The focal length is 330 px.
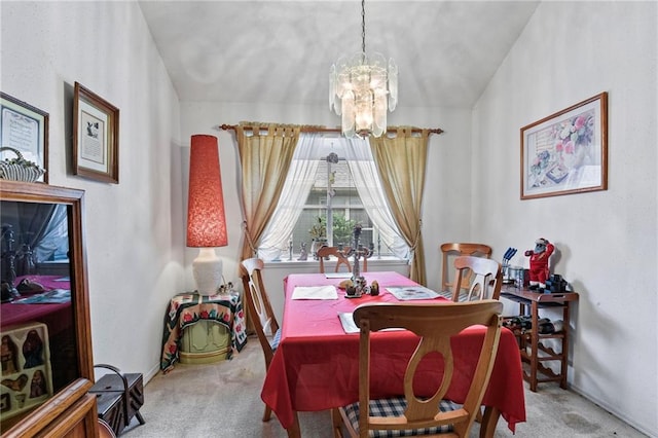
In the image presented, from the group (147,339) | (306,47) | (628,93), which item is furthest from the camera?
(306,47)

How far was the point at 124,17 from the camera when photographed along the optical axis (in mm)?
2307

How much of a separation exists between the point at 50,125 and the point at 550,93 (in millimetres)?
3332

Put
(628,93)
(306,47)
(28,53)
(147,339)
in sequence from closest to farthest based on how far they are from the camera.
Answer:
(28,53)
(628,93)
(147,339)
(306,47)

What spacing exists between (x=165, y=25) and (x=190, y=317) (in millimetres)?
2434

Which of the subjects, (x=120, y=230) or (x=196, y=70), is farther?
(x=196, y=70)

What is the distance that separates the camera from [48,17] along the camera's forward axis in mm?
1574

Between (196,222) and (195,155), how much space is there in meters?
0.61

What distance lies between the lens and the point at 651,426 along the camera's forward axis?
188 cm

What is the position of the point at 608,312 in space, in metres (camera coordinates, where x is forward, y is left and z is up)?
(2.16, -1.82, -0.61)

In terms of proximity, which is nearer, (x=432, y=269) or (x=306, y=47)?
(x=306, y=47)

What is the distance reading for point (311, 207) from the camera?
3.79 metres

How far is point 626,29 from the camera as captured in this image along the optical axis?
2.04m

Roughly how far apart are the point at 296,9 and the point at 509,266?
2803mm

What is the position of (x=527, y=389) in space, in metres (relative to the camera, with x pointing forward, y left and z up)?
(2.40, -1.44, -1.23)

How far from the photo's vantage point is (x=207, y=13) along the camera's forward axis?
268cm

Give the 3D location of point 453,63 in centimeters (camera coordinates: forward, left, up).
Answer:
(326, -123, 153)

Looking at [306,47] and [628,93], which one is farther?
[306,47]

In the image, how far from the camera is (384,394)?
4.46ft

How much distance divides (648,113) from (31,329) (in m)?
2.96

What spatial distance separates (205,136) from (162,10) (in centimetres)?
100

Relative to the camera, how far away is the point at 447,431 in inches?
50.2

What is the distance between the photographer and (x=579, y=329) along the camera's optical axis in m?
2.38
